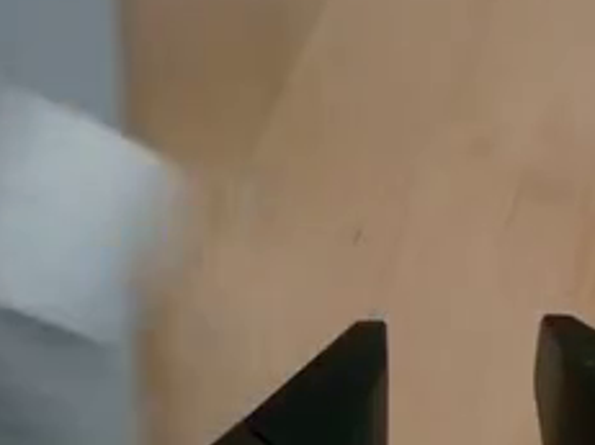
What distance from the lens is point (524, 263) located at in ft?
0.761

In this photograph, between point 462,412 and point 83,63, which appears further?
point 83,63

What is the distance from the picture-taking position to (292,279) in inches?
9.13

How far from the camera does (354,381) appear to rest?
0.282 feet

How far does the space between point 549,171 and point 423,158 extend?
0.038 m

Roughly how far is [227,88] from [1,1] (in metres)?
0.074

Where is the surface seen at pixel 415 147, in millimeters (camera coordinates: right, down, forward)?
(36, -22, 247)

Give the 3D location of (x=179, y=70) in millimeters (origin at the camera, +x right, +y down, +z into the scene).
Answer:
(-36, -46, 259)

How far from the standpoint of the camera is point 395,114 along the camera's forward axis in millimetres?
252

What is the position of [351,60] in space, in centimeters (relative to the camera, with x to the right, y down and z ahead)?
(1.7, -5.0, 26.0)

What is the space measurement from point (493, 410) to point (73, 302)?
0.377ft

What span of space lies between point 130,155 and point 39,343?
5.8 centimetres

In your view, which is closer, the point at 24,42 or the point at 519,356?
the point at 519,356

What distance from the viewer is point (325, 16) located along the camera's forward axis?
266 millimetres

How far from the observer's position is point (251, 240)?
23.7 centimetres

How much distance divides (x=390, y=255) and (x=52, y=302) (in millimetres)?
92

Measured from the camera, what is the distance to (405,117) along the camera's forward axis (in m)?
0.251

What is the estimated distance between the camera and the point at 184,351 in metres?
0.225

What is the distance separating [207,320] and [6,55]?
0.333 ft

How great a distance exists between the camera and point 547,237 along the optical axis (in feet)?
0.770

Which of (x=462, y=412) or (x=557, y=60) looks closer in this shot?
(x=462, y=412)
